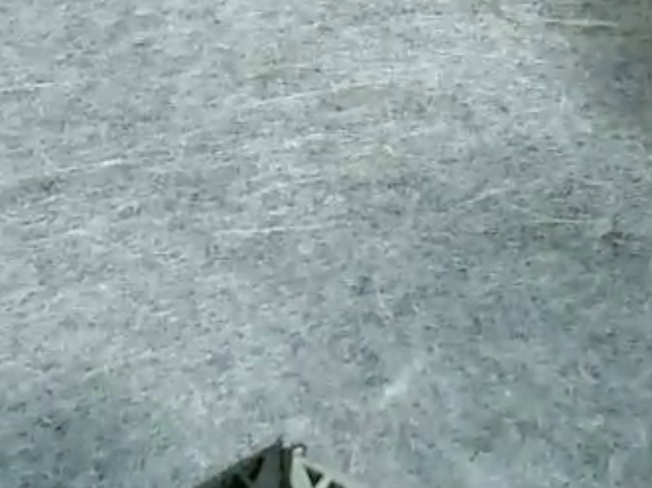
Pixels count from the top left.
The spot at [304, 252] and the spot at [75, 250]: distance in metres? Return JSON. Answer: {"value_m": 0.048}
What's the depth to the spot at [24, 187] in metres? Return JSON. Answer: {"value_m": 0.197}
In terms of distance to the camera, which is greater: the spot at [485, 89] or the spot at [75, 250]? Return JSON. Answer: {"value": "spot at [485, 89]"}
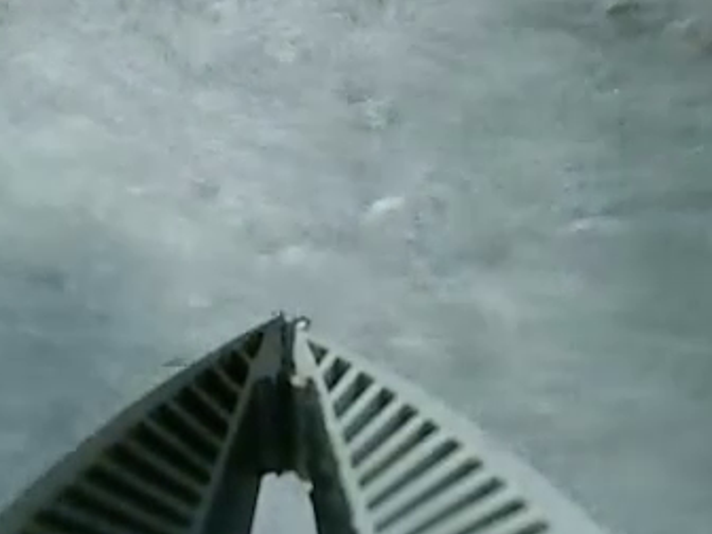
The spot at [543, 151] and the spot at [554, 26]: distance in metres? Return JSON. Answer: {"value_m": 0.027}
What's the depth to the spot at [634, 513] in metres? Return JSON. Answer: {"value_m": 0.171}
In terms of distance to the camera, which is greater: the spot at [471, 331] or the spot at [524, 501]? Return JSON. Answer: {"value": "spot at [471, 331]"}
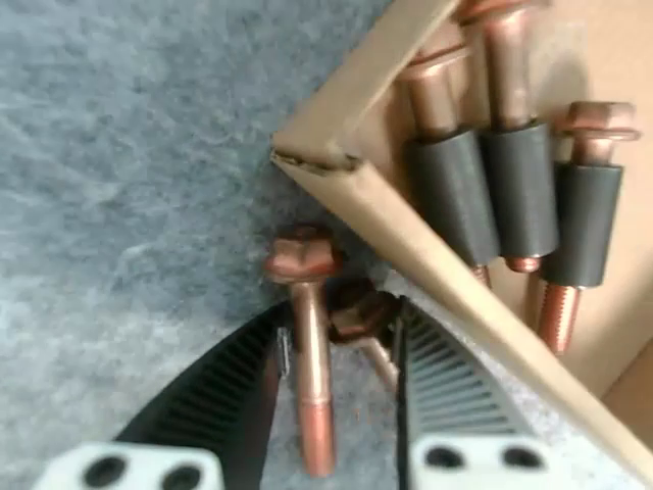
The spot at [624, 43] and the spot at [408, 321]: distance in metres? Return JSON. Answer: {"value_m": 0.105}
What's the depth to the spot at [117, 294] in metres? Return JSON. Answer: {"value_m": 0.116}
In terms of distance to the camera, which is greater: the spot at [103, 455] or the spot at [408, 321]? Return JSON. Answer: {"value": "spot at [408, 321]"}
